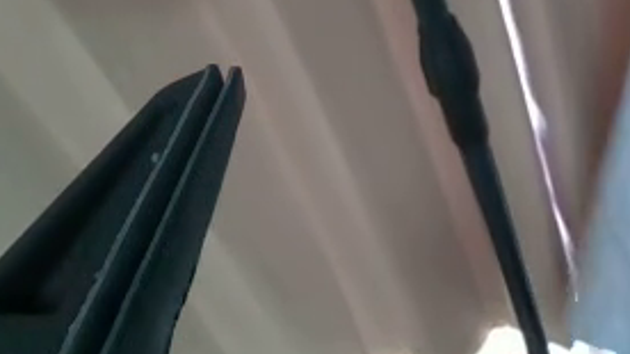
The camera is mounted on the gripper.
- Where along the depth axis is the spot at (x=412, y=341), counting from the camera? Measure in millimetres. Reply in plain English.
- The spot at (x=412, y=341) sits 1119 millimetres from the camera.
- Check: the spot at (x=149, y=51) nearer than 1000 millimetres to camera?
- Yes.
- What's the camera's distance to the spot at (x=42, y=124)? Measure in millimetres. Reply in plain English.
- Seen from the camera, the spot at (x=42, y=124) lies at a depth of 836 millimetres.
- Which one is deeper in the image, the spot at (x=202, y=339) or the spot at (x=425, y=145)? Reply in plain English.
- In this photo, of the spot at (x=425, y=145) and the spot at (x=202, y=339), the more distant one is the spot at (x=202, y=339).
